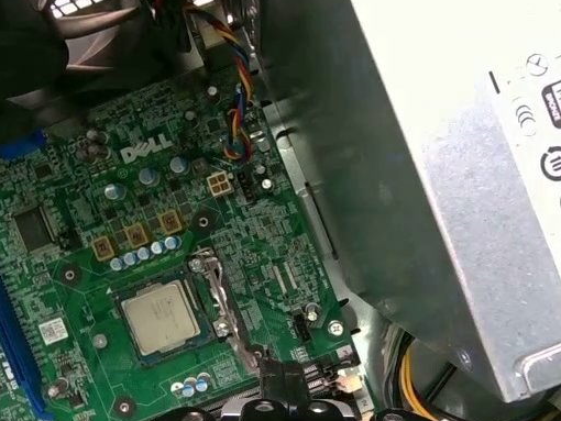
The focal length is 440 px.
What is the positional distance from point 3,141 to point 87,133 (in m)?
0.047

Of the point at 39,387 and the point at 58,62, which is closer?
the point at 58,62

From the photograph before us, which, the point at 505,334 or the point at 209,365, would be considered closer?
the point at 505,334

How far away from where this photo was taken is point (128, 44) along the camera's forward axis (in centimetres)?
15.7

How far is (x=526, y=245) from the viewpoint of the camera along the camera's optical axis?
86 millimetres

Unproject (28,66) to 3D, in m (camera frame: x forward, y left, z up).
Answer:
(0.128, 0.075, 0.043)

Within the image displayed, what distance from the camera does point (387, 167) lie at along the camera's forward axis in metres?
0.103

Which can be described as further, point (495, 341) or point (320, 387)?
point (320, 387)

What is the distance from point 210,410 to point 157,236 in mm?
95

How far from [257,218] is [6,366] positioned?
0.503ft

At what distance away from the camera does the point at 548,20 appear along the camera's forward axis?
0.088 metres

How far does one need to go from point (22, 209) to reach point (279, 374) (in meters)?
0.162

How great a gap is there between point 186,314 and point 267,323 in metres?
0.042

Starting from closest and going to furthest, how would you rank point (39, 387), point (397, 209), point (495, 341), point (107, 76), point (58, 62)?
point (495, 341)
point (397, 209)
point (58, 62)
point (107, 76)
point (39, 387)

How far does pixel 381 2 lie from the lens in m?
0.087

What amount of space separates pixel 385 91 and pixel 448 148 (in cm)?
1.6

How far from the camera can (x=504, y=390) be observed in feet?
0.280

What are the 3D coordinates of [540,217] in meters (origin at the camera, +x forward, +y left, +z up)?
(0.087, -0.051, -0.001)

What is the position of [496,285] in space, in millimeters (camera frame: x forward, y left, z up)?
(86, -42, -15)

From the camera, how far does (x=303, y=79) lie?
15.2cm

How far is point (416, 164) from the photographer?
8.6cm

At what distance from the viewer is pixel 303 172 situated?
231 mm

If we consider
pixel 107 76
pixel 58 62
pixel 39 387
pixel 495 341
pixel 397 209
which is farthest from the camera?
pixel 39 387
